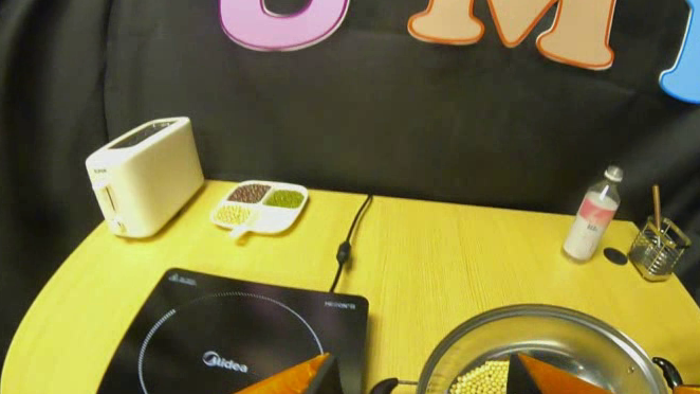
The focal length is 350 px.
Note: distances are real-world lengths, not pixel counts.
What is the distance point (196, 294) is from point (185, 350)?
76mm

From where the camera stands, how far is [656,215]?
41.1 centimetres

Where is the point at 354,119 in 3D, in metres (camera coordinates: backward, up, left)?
(-0.512, 0.136, -0.004)

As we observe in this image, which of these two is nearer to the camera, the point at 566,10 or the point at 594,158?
the point at 566,10

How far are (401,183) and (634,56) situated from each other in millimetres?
475

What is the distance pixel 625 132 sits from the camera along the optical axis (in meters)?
0.430

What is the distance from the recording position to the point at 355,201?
22.51 inches

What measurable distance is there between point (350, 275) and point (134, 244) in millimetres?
341

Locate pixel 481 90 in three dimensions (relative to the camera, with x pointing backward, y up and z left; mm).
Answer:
(-454, 184, -188)

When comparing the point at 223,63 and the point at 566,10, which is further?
the point at 223,63

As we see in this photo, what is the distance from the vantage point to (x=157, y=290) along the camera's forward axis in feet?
1.033

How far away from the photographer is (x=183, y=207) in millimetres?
534

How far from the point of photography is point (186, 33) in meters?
0.476

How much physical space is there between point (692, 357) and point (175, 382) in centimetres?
63.8

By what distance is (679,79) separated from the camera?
0.330m

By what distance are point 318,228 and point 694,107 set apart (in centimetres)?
72.5

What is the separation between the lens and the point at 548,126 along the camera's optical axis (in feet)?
1.528

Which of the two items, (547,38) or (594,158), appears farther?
(594,158)

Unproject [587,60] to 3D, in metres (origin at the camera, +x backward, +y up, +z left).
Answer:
(-0.384, 0.250, -0.345)

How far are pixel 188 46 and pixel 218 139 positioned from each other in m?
0.202

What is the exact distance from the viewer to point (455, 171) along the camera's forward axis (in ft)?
1.771
